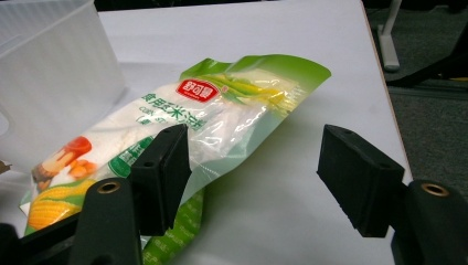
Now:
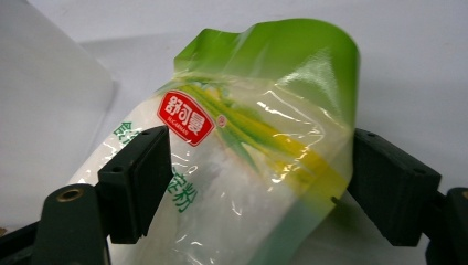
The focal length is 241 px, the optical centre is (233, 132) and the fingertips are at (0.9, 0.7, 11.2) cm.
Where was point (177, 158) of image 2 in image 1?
[190, 109]
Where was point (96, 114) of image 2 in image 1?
[106, 105]
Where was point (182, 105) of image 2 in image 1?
[196, 85]
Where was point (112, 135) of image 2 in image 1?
[139, 99]
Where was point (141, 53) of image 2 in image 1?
[150, 73]
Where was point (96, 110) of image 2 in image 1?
[106, 103]
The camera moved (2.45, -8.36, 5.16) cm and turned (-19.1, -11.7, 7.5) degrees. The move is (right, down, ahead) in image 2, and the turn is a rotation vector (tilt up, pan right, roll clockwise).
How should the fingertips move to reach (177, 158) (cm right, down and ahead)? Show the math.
Same point in image 1: (190, 109)
Lens distortion: small
Without the rotation = (190, 109) rotated by (19.1, 11.7, -7.5) degrees = (230, 26)
Parallax in y = 26 - 158 = -132 px
Pixels from centre = 26 - 132 = -106 px
Depth = (focal length * move down - pixels from centre * move ahead) / parallax = (241 * (-8.36) - (-106) * 5.16) / (-132) = (-2014.76 - (-546.96)) / (-132) = -1467.8 / (-132) = 11.1 cm
Right of the camera = (x - centre x) * depth / focal length = (177 - 233) * 11.1 / 241 = -2.6 cm
Down from the camera = (y - centre y) * depth / focal length = (158 - 132) * 11.1 / 241 = 1.2 cm
Offset = (right, down, depth) - fingertips = (-2.6, 1.2, 11.1) - (0.9, 0.7, 11.2) = (-3.5, 0.5, -0.1) cm
Is that point where the fingertips would close? maybe
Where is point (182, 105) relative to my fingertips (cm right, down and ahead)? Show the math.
Same point in image 1: (196, 85)
Lens distortion: small
Without the rotation = (196, 85) rotated by (19.1, 11.7, -7.5) degrees = (232, -4)
Parallax in y = -4 - 105 = -109 px
Pixels from centre = -4 - 132 = -136 px
Depth = (focal length * move down - pixels from centre * move ahead) / parallax = (241 * (-8.36) - (-136) * 5.16) / (-109) = (-2014.76 - (-701.76)) / (-109) = -1313 / (-109) = 12.0 cm
Right of the camera = (x - centre x) * depth / focal length = (182 - 233) * 12.0 / 241 = -2.5 cm
Down from the camera = (y - centre y) * depth / focal length = (105 - 132) * 12.0 / 241 = -1.3 cm
Offset = (right, down, depth) - fingertips = (-2.5, -1.3, 12.0) - (0.9, 0.7, 11.2) = (-3.4, -2.0, 0.8) cm
Is that point where the fingertips would close? maybe
